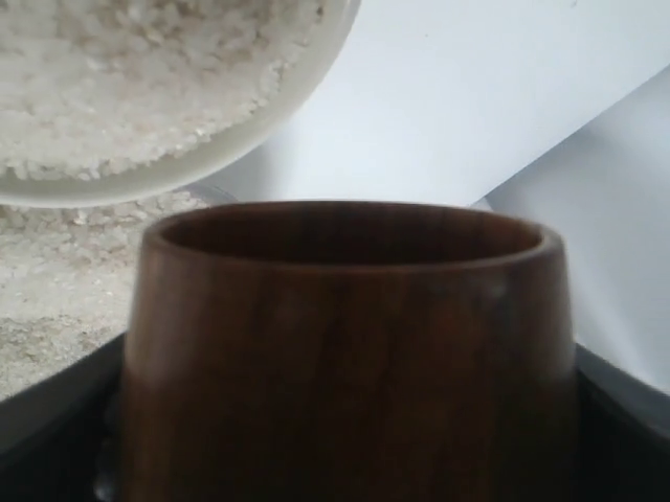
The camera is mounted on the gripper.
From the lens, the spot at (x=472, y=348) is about 69 millimeters away.
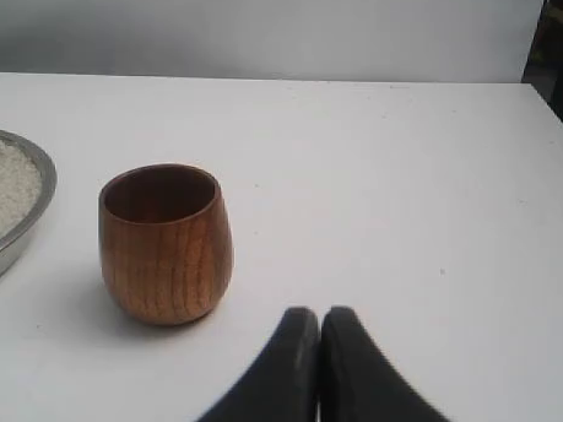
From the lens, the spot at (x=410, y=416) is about 78 millimeters away.
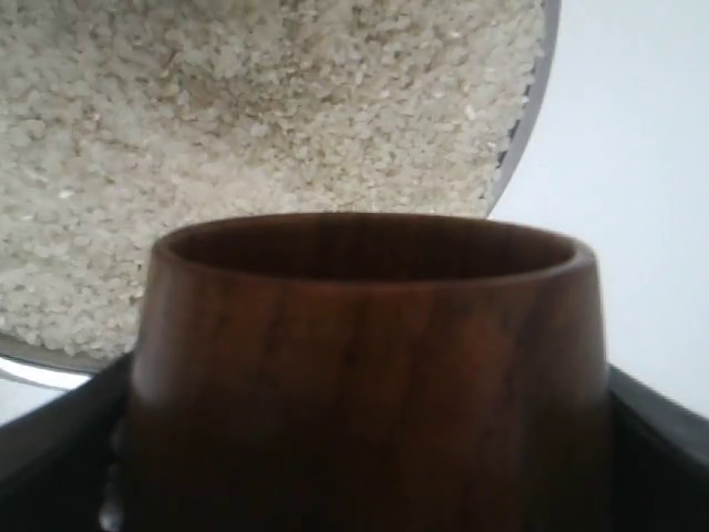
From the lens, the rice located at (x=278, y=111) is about 180 millimeters away.
